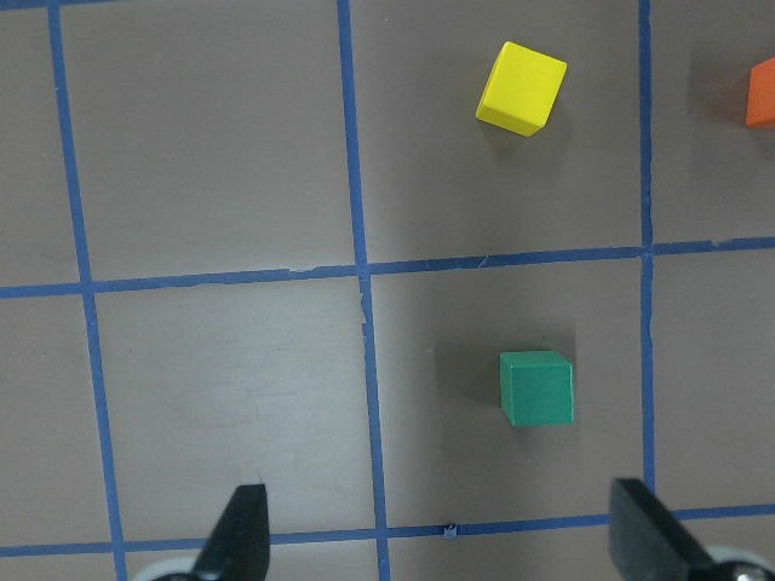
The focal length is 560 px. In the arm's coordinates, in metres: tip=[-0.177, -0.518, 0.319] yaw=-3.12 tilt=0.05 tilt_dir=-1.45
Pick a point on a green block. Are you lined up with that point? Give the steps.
Green block: pixel (537, 378)
Going straight down, the gripper lands at: (410, 334)
Gap right in the picture ≈ 0.097 m
Gap up in the picture ≈ -0.029 m
Picture right, in the arm's axes = (cos(yaw), sin(yaw)) = (cos(-3.12), sin(-3.12)) = (-1.000, -0.022)
Picture up, in the arm's axes = (-sin(yaw), cos(yaw)) = (0.022, -1.000)
Move = gap right · picture right + gap up · picture up = 0.097 · (-1.000, -0.022) + (-0.029) · (0.022, -1.000) = (-0.098, 0.027) m
Target = tip + move = (-0.177, -0.518) + (-0.098, 0.027) = (-0.275, -0.491) m
Distance to move = √((-0.098)² + 0.027²) = 0.102 m
Lined up (within 0.02 m)? 0.102 ≥ 0.02, so no
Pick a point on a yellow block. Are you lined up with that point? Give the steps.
Yellow block: pixel (526, 78)
Going straight down, the gripper lands at: (410, 334)
Gap right in the picture ≈ 0.087 m
Gap up in the picture ≈ 0.197 m
Picture right, in the arm's axes = (cos(yaw), sin(yaw)) = (cos(-3.12), sin(-3.12)) = (-1.000, -0.022)
Picture up, in the arm's axes = (-sin(yaw), cos(yaw)) = (0.022, -1.000)
Move = gap right · picture right + gap up · picture up = 0.087 · (-1.000, -0.022) + 0.197 · (0.022, -1.000) = (-0.083, -0.199) m
Target = tip + move = (-0.177, -0.518) + (-0.083, -0.199) = (-0.260, -0.717) m
Distance to move = √((-0.083)² + (-0.199)²) = 0.216 m
Lined up (within 0.02 m)? 0.216 ≥ 0.02, so no
